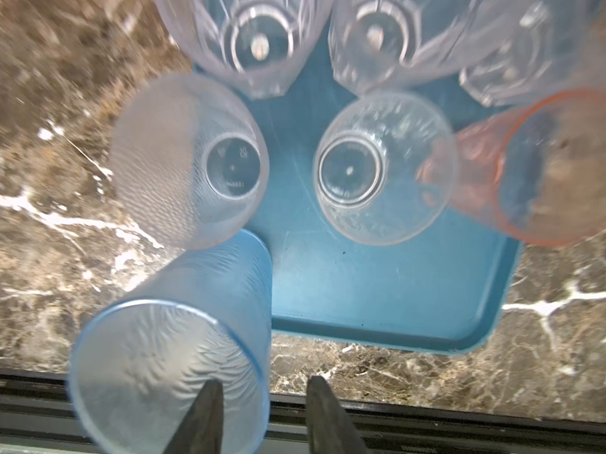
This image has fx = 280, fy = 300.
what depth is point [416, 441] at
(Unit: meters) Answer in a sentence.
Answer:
Looking through the camera, point [416, 441] is about 0.298m away.
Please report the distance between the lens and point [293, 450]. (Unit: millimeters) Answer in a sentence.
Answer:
The camera sees point [293, 450] at a depth of 284mm.
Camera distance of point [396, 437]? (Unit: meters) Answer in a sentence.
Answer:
The camera is separated from point [396, 437] by 0.295m.
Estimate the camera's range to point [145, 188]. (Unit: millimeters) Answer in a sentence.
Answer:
The estimated depth of point [145, 188] from the camera is 130mm.
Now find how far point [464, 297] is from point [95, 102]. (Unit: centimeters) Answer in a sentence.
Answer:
Point [464, 297] lies at a distance from point [95, 102] of about 34.9cm.
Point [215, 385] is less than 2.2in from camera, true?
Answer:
no
